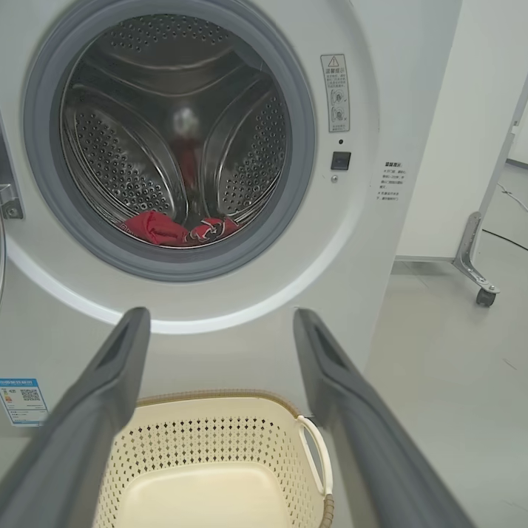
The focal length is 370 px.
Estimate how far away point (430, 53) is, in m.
0.36
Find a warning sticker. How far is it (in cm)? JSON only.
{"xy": [332, 61], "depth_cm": 37.1}
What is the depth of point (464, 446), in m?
0.60
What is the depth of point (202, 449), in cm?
52.6
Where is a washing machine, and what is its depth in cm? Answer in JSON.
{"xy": [49, 178], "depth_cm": 40.8}
